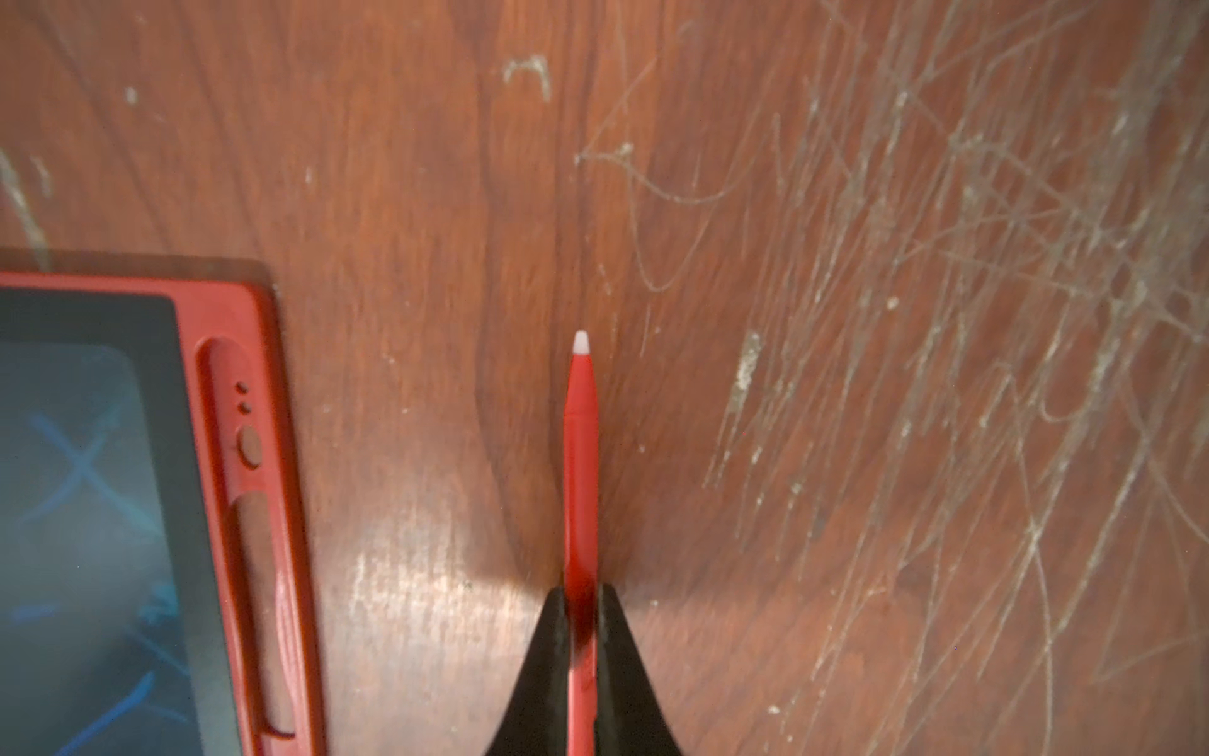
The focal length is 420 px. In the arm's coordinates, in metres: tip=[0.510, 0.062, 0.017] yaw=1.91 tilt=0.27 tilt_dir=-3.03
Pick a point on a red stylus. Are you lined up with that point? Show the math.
Red stylus: at (581, 459)
Going straight down, the gripper lands at: (589, 609)
Error right in the picture ≈ -0.002 m
Error up in the picture ≈ 0.036 m
Picture right, in the arm's axes = (cos(yaw), sin(yaw)) = (cos(1.91), sin(1.91)) = (-0.333, 0.943)
Picture up, in the arm's axes = (-sin(yaw), cos(yaw)) = (-0.943, -0.333)
Move = error right * picture right + error up * picture up = -0.002 * (-0.333, 0.943) + 0.036 * (-0.943, -0.333) = (-0.033, -0.014) m
New position = tip + move = (0.510, 0.062) + (-0.033, -0.014) = (0.477, 0.048) m
Length of the move = sqrt((-0.033)^2 + (-0.014)^2) = 0.036 m
Lined up (within 0.02 m)? 0.036 >= 0.02, so no
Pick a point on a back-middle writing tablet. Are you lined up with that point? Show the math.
Back-middle writing tablet: at (85, 524)
Going straight down, the gripper lands at: (589, 609)
Error right in the picture ≈ -0.105 m
Error up in the picture ≈ 0.022 m
Picture right, in the arm's axes = (cos(yaw), sin(yaw)) = (cos(1.91), sin(1.91)) = (-0.333, 0.943)
Picture up, in the arm's axes = (-sin(yaw), cos(yaw)) = (-0.943, -0.333)
Move = error right * picture right + error up * picture up = -0.105 * (-0.333, 0.943) + 0.022 * (-0.943, -0.333) = (0.014, -0.106) m
New position = tip + move = (0.510, 0.062) + (0.014, -0.106) = (0.524, -0.044) m
Length of the move = sqrt(0.014^2 + (-0.106)^2) = 0.107 m
Lined up (within 0.02 m)? 0.107 >= 0.02, so no
